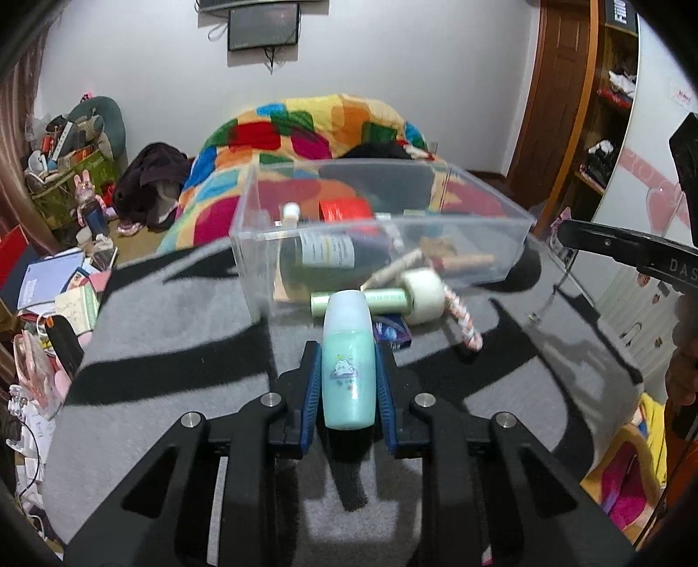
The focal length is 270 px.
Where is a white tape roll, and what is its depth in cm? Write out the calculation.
Pixel: (422, 284)
Opposite edges: (417, 269), (428, 321)
Apparent size = √((428 − 417)² + (321 − 269)²) = 53 px
True size ≈ 3.8 cm
Distance = focal length × true size ÷ apparent size = 270 × 3.8 ÷ 53 = 19.4 cm
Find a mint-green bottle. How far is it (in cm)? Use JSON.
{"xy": [347, 329], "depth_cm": 12.5}
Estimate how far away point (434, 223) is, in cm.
17.9
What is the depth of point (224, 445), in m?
0.063
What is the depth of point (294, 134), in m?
0.728
